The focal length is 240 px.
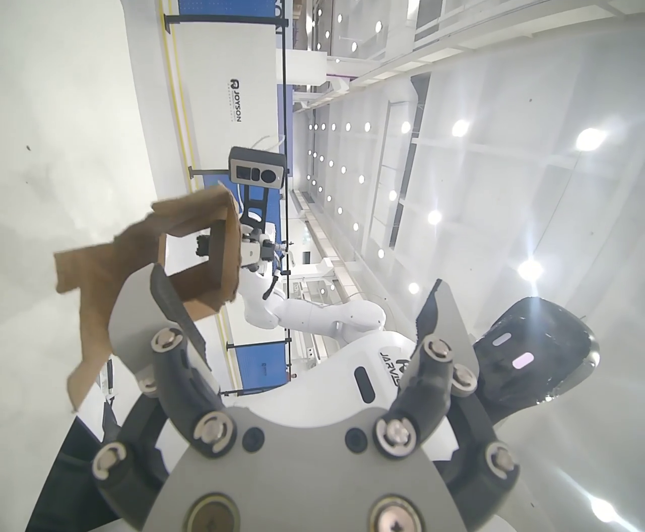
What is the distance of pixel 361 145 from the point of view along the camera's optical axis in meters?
7.06

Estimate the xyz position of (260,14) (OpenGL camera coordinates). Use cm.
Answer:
(-45.0, 243.5, -212.6)

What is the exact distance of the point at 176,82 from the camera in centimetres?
227.8

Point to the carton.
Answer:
(101, 262)

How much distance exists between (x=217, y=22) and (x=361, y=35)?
5.63 meters

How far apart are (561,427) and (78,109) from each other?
5.43 meters

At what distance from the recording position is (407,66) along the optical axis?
4.86 meters

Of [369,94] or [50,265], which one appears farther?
[369,94]

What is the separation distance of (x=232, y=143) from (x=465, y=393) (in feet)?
10.07

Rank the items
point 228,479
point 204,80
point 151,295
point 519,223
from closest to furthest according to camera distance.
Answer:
point 228,479
point 151,295
point 204,80
point 519,223

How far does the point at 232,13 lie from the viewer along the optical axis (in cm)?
208.7

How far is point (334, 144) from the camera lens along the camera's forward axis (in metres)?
8.19

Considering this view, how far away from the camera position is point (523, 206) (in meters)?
3.63

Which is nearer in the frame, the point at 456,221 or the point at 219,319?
the point at 219,319

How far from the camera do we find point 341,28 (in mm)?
6328

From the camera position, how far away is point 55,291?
303mm

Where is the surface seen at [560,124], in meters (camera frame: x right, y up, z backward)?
(3.553, 2.064, -3.056)

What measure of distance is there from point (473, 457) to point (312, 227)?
8.72 meters
